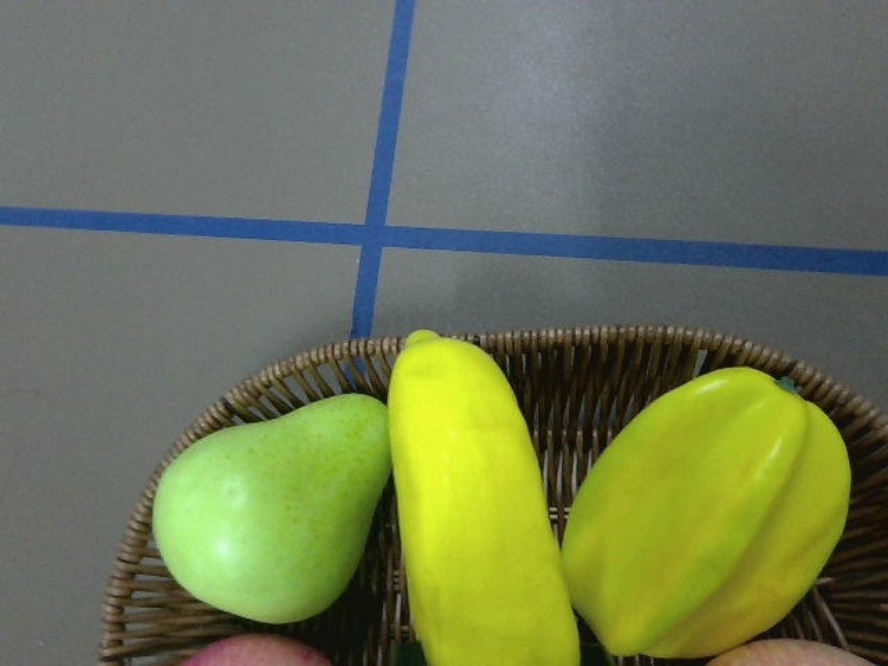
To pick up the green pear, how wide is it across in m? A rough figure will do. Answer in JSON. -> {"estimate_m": 0.08}
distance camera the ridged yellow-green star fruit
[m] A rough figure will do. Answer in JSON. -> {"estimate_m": 0.18}
